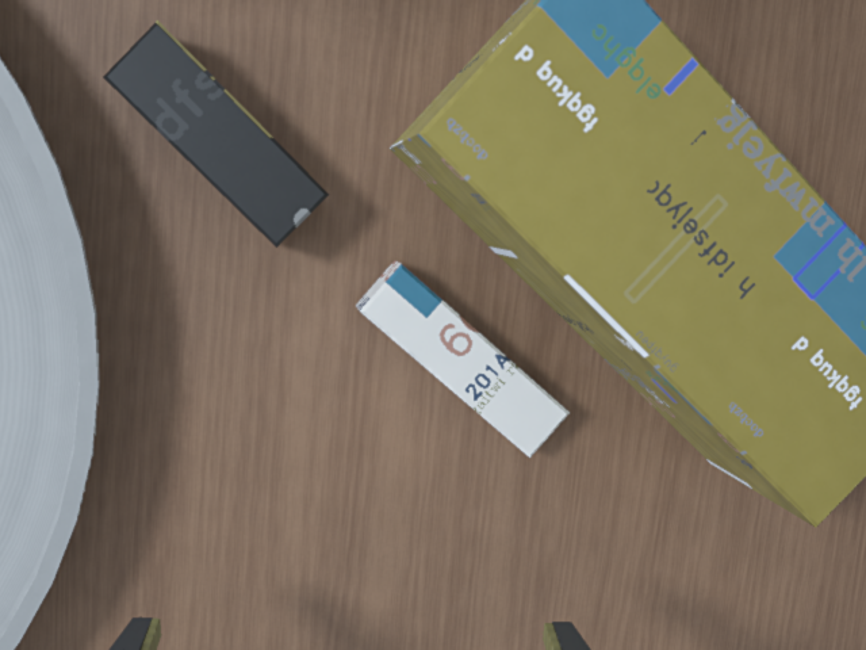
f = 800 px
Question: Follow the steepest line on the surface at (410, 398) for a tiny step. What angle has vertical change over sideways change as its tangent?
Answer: Approximately 0 degrees.

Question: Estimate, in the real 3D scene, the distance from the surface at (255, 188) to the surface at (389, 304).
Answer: Approximately 0.041 meters.

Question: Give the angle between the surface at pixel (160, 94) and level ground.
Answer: Approximately 0 degrees.

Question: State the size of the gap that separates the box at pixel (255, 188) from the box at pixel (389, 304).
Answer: Approximately 0.024 meters.

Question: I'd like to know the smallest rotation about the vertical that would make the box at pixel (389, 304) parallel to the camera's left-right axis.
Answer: Approximately 42 degrees.

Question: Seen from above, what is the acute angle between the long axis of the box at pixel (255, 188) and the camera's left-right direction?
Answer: Approximately 46 degrees.

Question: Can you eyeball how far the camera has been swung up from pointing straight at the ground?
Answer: Approximately 14 degrees.

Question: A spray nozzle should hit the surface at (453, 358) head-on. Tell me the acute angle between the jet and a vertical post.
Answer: Approximately 0 degrees.

